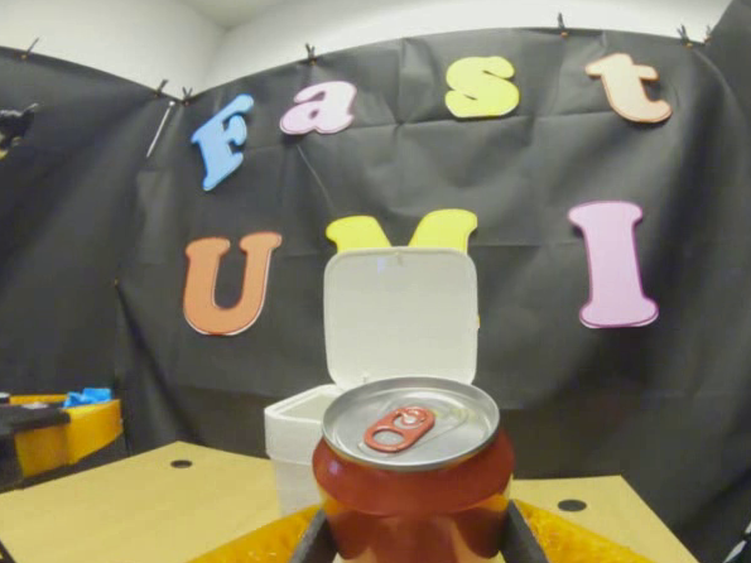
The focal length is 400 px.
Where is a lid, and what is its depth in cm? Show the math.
Position in the image: (398, 290)
Endpoints: (325, 320), (477, 312)
Apparent size = sqrt((477 - 325)^2 + (320 - 312)^2) = 152 px
Real size: about 19.7 cm
Distance = focal length * real size / apparent size = 400 * 19.7 / 152 = 51.8 cm
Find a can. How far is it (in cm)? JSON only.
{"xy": [414, 452], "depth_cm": 10.1}
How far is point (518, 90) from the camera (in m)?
0.847
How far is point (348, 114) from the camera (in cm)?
95.1
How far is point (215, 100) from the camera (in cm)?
104.0
